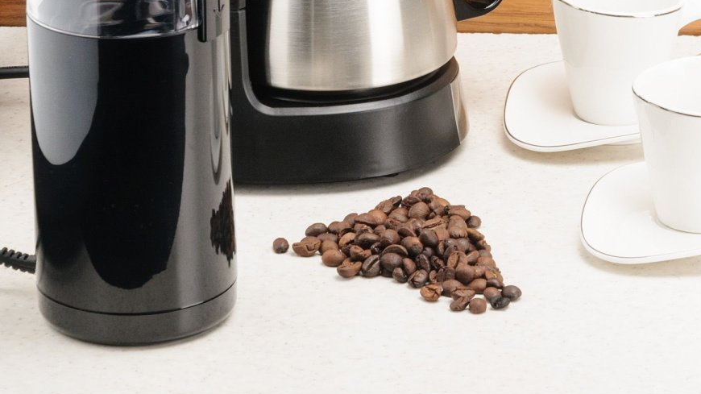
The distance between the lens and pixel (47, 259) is 84.3 cm.
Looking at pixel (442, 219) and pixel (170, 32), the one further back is pixel (442, 219).
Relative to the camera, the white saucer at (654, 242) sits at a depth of 91.4 cm.
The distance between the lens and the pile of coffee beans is 90.8 cm.
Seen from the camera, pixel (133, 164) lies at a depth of 82.1 cm.
